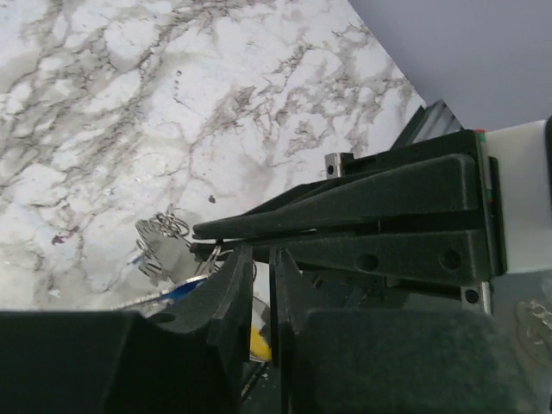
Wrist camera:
Tell me the depth offset from point (x=86, y=95) to point (x=381, y=124). No need to be exact. Answer in a sentence.
Answer: The depth offset of point (x=381, y=124) relative to point (x=86, y=95) is 22 centimeters.
Find the depth of point (x=304, y=225). No need to be exact. Answer in a sentence.
Answer: Point (x=304, y=225) lies at roughly 15 centimeters from the camera.
From this vantage point, how far off is point (x=438, y=361)? No need to be exact. Answer in a sentence.
Answer: Relative to the camera, point (x=438, y=361) sits at a depth of 3 centimeters.
Guess how far point (x=18, y=57) is from the lens. No need to be exact. Answer in a sentence.
Answer: The z-distance from the camera to point (x=18, y=57) is 32 centimeters.
Any idea how far point (x=86, y=95) is from point (x=438, y=361)? No need to be exact. Answer in a sentence.
Answer: The direct distance between point (x=86, y=95) and point (x=438, y=361) works out to 40 centimeters.
does the camera sit more than 20 centimeters from point (x=179, y=103)
Answer: Yes
